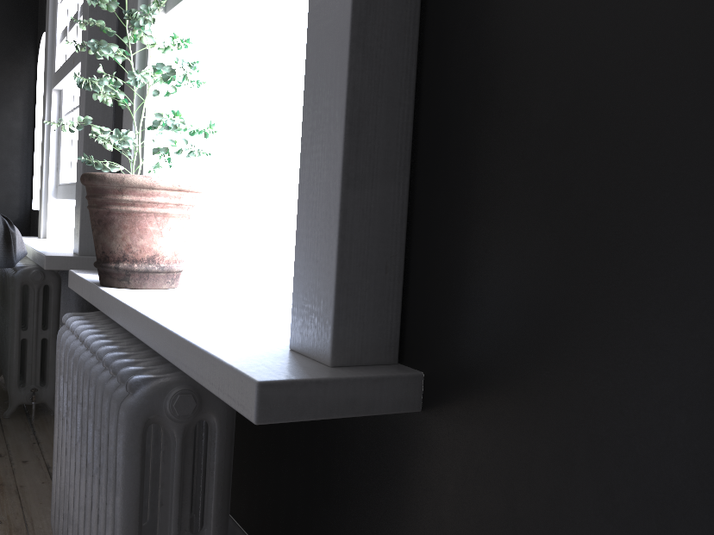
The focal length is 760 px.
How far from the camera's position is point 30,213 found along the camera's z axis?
721cm

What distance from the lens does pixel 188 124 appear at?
2.83 metres

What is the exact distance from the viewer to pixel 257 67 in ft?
9.65

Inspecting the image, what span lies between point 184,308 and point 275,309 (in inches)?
9.4

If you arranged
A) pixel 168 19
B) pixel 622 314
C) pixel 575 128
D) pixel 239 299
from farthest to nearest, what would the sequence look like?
pixel 168 19, pixel 239 299, pixel 575 128, pixel 622 314

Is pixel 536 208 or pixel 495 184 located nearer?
pixel 536 208

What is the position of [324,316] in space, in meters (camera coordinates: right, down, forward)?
(-0.05, 0.08, 1.31)

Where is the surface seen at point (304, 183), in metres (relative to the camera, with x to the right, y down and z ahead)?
(-0.09, -0.15, 1.40)

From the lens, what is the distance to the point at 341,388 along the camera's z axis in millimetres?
1214

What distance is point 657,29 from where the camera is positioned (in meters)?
0.87

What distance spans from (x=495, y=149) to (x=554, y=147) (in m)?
0.13

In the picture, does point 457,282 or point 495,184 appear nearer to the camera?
point 495,184

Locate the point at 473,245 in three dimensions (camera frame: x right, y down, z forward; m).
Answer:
(0.18, -0.03, 1.17)

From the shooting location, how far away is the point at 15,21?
7.02 meters

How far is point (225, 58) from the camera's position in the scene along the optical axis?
2.88 m

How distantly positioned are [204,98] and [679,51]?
2249mm

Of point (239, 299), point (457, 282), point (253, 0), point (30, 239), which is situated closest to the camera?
point (457, 282)

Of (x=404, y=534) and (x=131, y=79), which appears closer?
(x=404, y=534)

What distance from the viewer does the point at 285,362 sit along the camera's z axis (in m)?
1.31

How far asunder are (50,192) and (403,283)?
4374mm

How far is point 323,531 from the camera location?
63.3 inches

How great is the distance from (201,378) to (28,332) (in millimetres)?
3115

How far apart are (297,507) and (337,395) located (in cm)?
63
